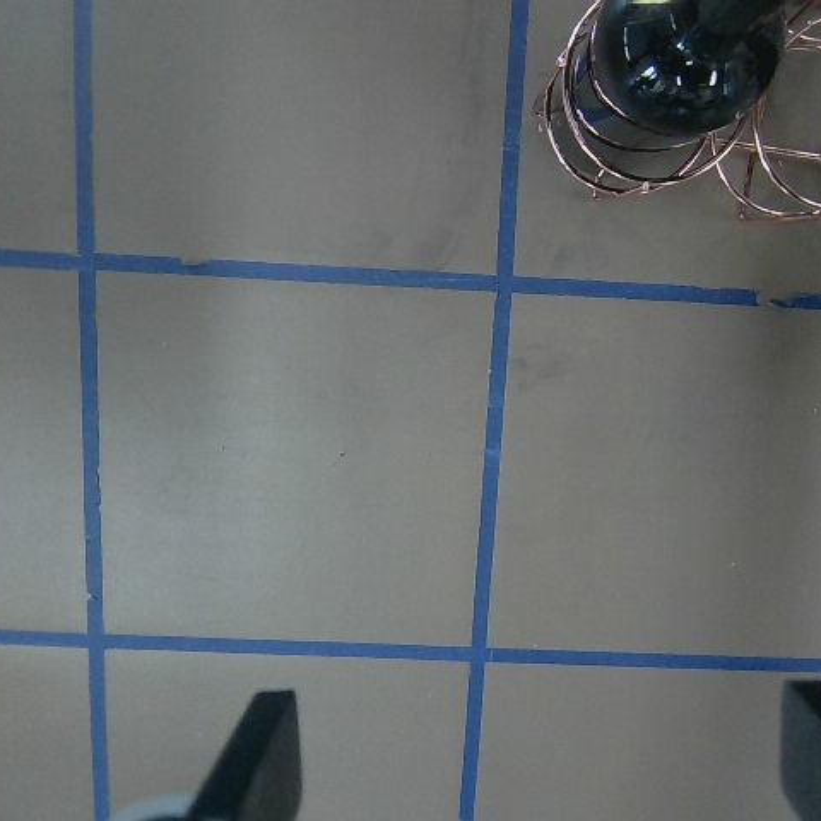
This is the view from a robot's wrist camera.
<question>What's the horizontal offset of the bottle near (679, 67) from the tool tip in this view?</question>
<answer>Centering the tool tip on the bottle near (679, 67) calls for a sideways translation of 6.0 cm to the right.</answer>
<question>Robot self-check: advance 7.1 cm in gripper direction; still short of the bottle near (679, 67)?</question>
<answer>yes</answer>
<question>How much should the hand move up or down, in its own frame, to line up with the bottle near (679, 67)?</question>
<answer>The gripper's vertical error to the bottle near (679, 67), expressed in its own frame, is 17.0 cm up.</answer>
